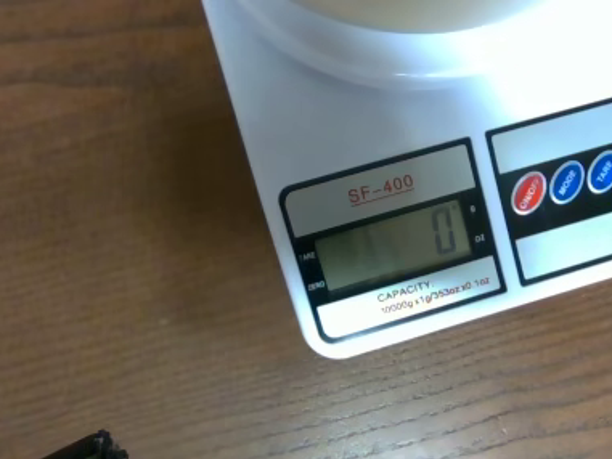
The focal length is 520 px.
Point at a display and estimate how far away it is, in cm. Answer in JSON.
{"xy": [387, 249], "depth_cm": 18.0}
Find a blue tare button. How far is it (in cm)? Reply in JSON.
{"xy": [566, 183], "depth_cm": 18.4}
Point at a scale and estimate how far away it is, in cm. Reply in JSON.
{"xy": [469, 153], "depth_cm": 17.9}
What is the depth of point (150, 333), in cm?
19.1
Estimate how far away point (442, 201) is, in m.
0.18
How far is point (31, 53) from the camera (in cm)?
18.7
